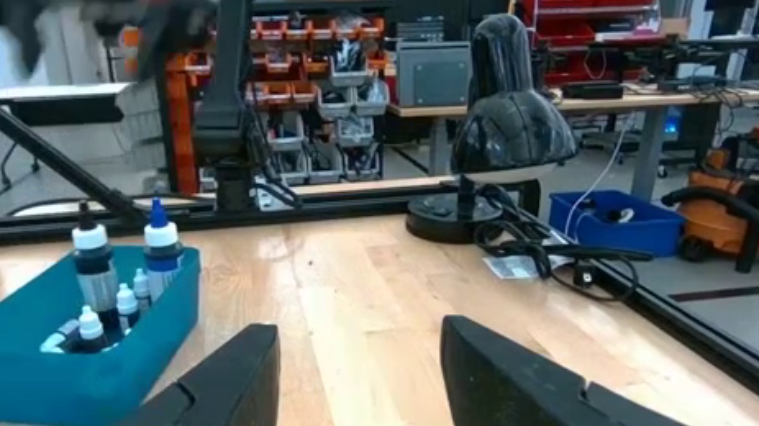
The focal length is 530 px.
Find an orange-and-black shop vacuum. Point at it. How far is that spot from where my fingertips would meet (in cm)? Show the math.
Where the fingertips would meet: at (362, 335), depth ≈ 10.9 cm
Orange-and-black shop vacuum: at (740, 200), depth ≈ 217.9 cm
Ahead = object depth − fingertip depth = 217.9 − 10.9 = 207.0 cm
Right of the fingertips ≈ 177.2 cm
Down from the fingertips ≈ -20.6 cm
Distance = √(ahead² + right² + down²) = √(207.0² + 177.2² + (-20.6)²) = 273.3 cm
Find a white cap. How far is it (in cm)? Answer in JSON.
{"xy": [90, 330], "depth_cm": 41.1}
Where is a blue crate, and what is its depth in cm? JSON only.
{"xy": [40, 389], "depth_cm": 35.0}
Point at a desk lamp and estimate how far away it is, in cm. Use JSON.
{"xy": [513, 141], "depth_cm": 52.8}
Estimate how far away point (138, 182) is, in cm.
304.5
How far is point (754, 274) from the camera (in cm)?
221.3
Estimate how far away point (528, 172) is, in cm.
54.1
